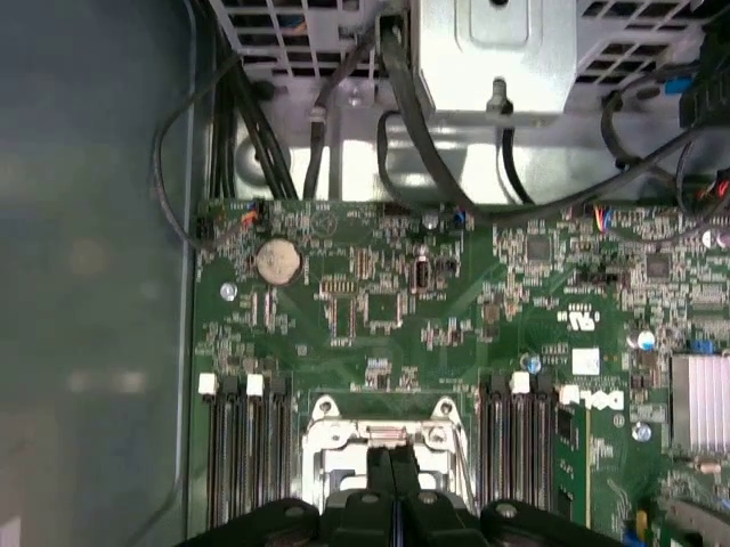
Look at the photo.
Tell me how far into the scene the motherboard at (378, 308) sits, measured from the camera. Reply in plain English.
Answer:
The z-distance from the camera to the motherboard at (378, 308) is 214mm.
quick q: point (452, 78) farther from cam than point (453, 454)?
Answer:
No.
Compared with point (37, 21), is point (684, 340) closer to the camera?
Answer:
No.
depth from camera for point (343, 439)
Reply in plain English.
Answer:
The camera is separated from point (343, 439) by 205mm.
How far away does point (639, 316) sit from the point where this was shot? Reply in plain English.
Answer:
Seen from the camera, point (639, 316) lies at a depth of 216mm.
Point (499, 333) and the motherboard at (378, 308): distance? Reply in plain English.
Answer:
A straight line from point (499, 333) to the motherboard at (378, 308) would be 59mm long.
